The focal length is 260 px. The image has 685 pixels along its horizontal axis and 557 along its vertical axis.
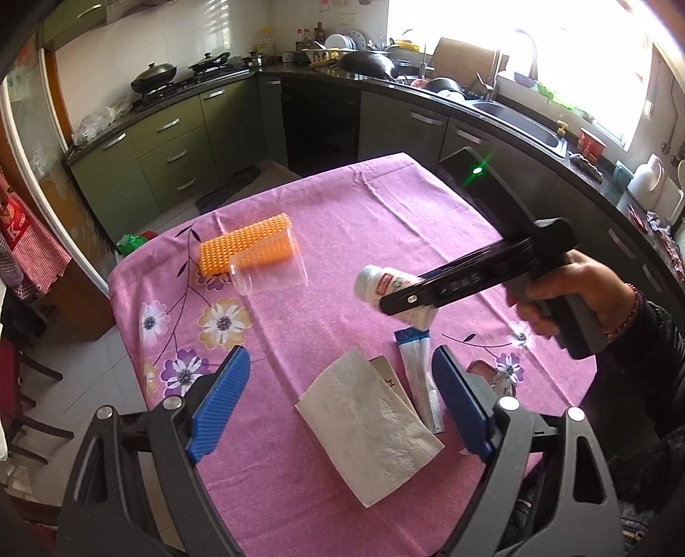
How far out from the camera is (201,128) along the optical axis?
4.129 feet

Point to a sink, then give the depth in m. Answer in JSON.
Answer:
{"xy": [518, 124], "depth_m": 0.804}

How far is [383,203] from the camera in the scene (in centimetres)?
44.5

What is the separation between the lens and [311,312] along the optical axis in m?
0.318

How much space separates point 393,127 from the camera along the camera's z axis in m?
0.905

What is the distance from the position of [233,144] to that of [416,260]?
166.4 centimetres

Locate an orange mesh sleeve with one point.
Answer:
(246, 244)

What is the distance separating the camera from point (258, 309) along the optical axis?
0.317 metres

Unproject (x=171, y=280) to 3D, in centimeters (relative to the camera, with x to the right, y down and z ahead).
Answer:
(-25.5, -0.1, 34.0)

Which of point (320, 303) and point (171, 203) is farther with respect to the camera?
point (171, 203)

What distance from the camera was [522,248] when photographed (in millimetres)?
148

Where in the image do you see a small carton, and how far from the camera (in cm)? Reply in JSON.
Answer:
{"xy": [385, 370], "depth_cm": 24.0}

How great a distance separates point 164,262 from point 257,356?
226 millimetres

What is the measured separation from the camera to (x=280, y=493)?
0.192 meters

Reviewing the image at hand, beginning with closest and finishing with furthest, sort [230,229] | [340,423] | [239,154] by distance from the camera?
[340,423] → [230,229] → [239,154]

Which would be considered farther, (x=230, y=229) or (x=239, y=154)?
(x=239, y=154)

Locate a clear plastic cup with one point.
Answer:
(267, 276)

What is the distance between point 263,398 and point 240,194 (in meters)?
1.645

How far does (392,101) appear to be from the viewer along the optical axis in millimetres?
822

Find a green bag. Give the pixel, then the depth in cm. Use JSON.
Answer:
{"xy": [132, 242], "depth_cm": 100.2}

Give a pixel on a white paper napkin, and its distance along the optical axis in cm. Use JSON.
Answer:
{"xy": [368, 424], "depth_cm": 20.5}

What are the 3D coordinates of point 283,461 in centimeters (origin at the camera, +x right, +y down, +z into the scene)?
(-5.6, 18.0, 21.5)

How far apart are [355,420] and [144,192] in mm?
1737
